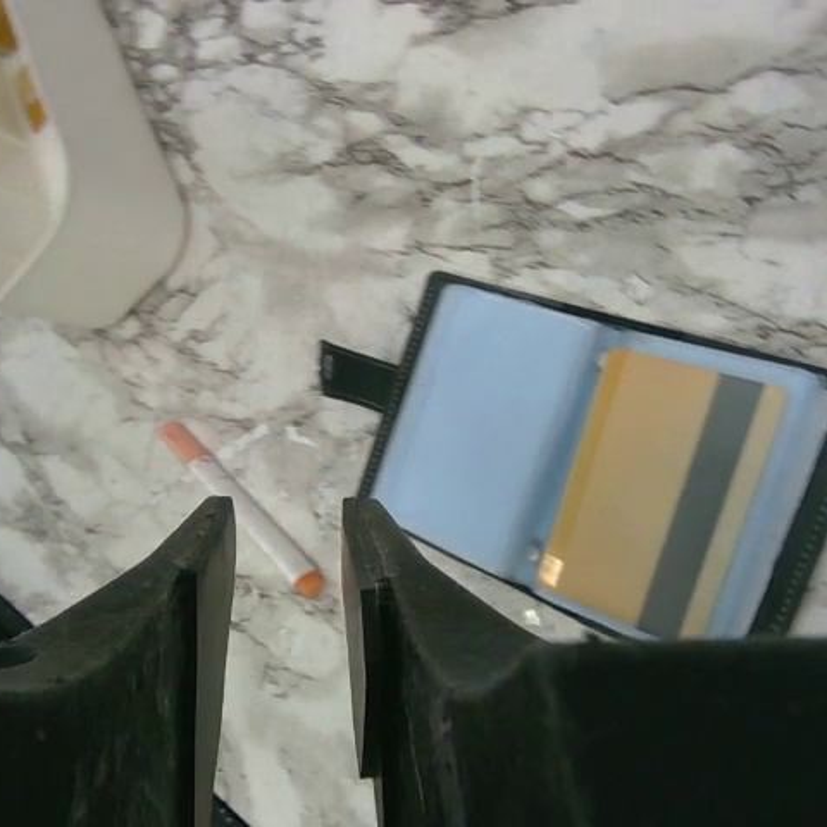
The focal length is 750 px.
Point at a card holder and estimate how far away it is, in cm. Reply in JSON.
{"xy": [615, 457], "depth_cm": 24.5}
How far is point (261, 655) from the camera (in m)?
0.346
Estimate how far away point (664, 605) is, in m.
0.235
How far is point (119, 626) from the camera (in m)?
0.082
